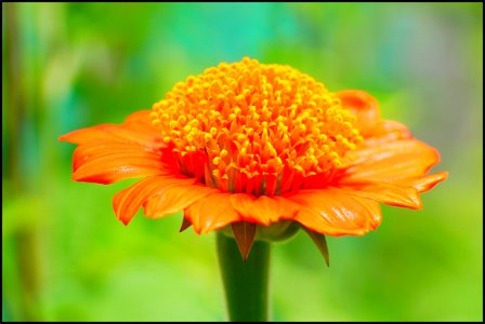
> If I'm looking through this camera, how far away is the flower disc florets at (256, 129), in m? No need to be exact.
0.17 metres
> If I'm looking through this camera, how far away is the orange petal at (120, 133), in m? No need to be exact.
0.18 metres
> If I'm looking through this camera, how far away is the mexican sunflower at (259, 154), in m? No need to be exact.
0.17 metres
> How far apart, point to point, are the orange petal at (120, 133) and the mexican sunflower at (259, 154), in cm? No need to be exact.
3 centimetres
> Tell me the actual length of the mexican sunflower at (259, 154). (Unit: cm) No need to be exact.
6 centimetres
